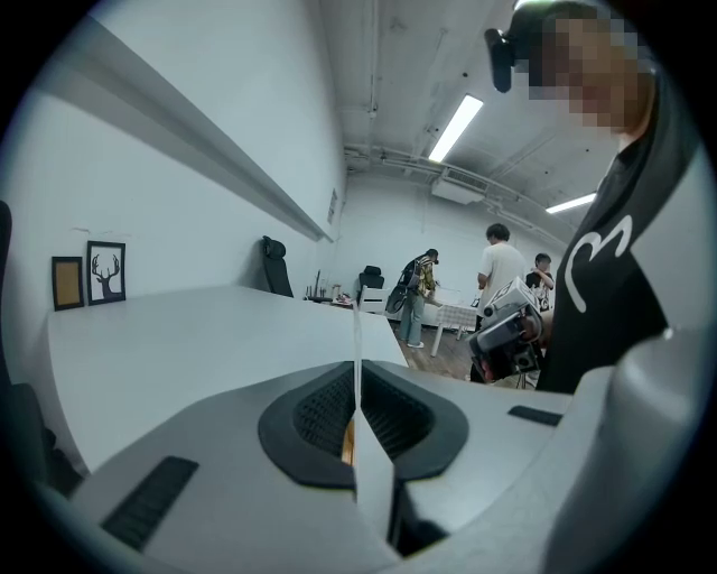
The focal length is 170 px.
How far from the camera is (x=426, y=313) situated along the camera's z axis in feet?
10.655

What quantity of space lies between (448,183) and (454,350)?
282.0 centimetres

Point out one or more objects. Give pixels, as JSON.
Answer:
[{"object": "small wooden holder", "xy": [346, 444]}]

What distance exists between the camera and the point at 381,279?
10.466ft

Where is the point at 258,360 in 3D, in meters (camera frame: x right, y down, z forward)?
(-0.231, 0.177, 0.340)

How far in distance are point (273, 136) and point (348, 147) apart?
2.121m

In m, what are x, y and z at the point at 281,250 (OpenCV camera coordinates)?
(-0.645, -0.289, 1.351)

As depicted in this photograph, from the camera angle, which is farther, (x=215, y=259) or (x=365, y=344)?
(x=215, y=259)

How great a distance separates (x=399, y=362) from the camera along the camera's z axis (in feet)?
1.467

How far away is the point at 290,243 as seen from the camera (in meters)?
1.713

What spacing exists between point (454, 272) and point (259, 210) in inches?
136.46

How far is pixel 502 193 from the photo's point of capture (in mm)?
2617

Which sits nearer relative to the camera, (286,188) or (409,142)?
(286,188)

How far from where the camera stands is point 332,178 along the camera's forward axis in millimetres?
2174

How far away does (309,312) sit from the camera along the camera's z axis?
0.780 metres

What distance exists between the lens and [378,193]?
3138mm

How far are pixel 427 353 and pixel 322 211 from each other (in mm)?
2412

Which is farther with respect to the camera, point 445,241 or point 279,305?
point 445,241
